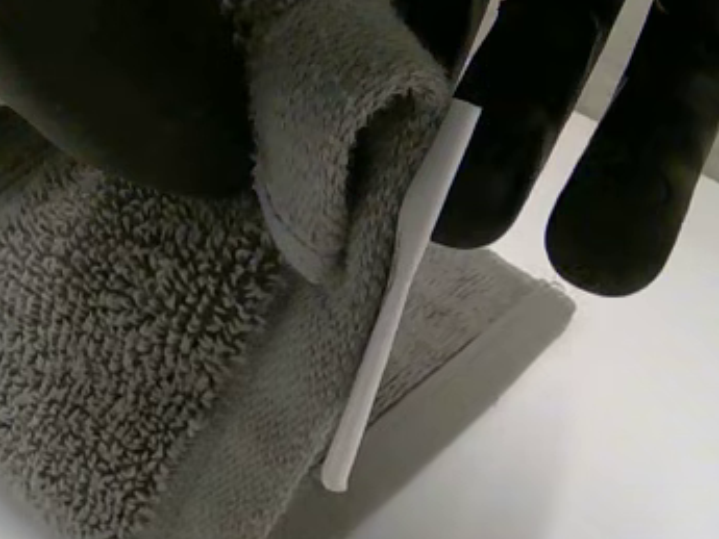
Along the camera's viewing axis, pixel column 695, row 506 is 0.274 m out.
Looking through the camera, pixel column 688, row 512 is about 0.270 m away.
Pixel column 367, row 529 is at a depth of 0.216 m.
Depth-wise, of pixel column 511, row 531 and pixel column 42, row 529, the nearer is pixel column 42, row 529.
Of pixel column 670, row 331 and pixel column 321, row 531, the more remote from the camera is pixel column 670, row 331.
